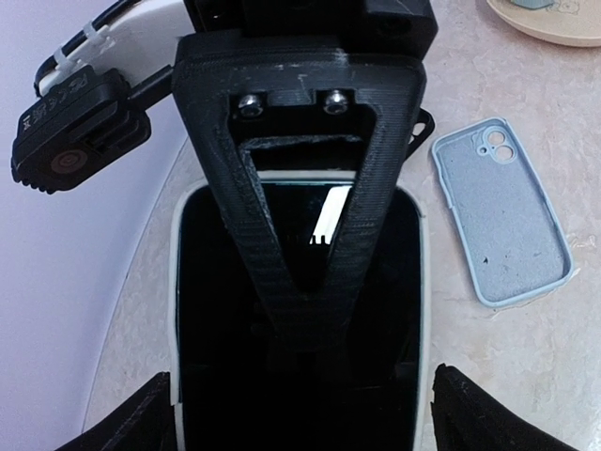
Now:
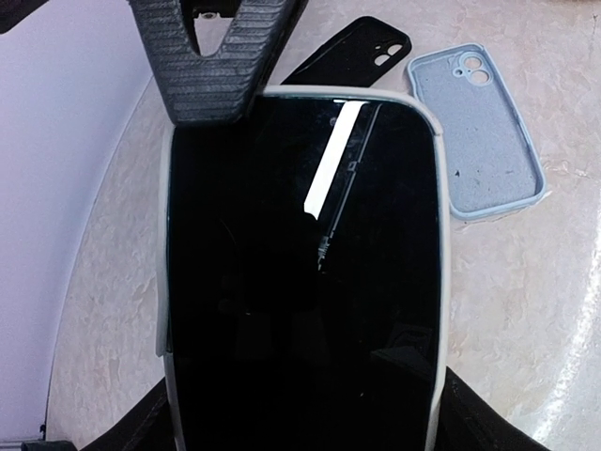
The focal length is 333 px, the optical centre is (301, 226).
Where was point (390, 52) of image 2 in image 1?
[415, 132]
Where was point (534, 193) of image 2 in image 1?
[562, 274]
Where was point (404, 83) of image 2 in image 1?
[429, 165]
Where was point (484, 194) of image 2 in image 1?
[512, 280]
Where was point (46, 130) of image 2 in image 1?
[76, 204]
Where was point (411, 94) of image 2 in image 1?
[437, 177]
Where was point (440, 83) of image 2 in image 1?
[465, 163]
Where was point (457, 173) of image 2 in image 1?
[486, 260]
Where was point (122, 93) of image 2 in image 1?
[151, 169]
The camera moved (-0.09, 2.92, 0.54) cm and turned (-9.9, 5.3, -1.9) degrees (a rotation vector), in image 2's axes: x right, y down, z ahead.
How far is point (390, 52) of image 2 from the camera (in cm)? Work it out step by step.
Same point in image 1: (415, 132)
Lens distortion: too large to triangulate
Depth ≈ 28.0 cm
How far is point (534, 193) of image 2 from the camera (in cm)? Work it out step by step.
Same point in image 1: (562, 274)
Lens distortion: too large to triangulate
Depth ≈ 19.3 cm
